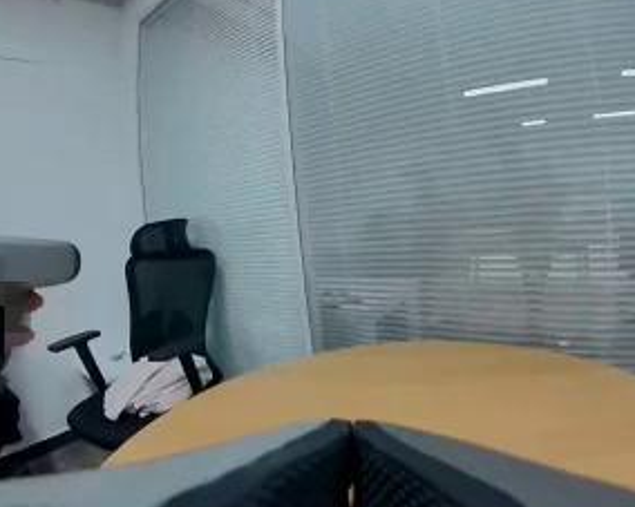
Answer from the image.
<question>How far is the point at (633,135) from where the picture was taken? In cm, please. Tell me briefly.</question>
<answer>Maybe 55.6 centimeters.</answer>
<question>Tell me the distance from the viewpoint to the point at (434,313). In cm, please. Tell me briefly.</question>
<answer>Around 92.3 centimeters.</answer>
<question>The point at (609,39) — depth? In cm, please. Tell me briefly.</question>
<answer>The point at (609,39) sits about 54.5 centimeters away.</answer>
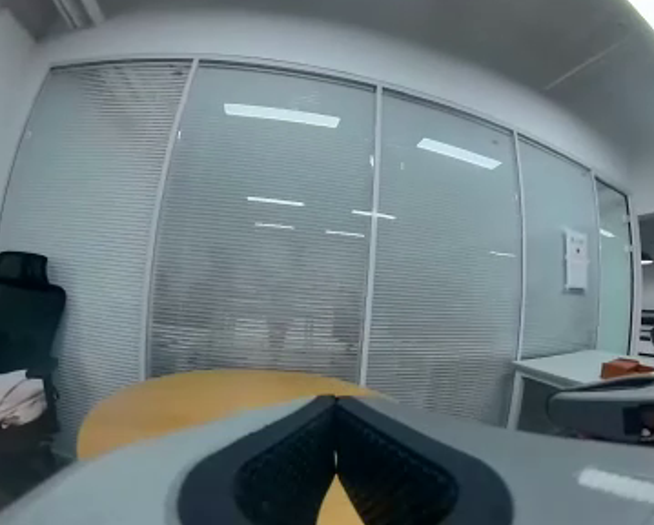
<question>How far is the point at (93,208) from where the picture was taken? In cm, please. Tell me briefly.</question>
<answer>Maybe 117.5 centimeters.</answer>
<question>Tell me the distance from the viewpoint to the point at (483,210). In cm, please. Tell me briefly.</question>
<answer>Around 159.1 centimeters.</answer>
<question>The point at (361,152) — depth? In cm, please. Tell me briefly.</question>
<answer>The point at (361,152) sits about 146.8 centimeters away.</answer>
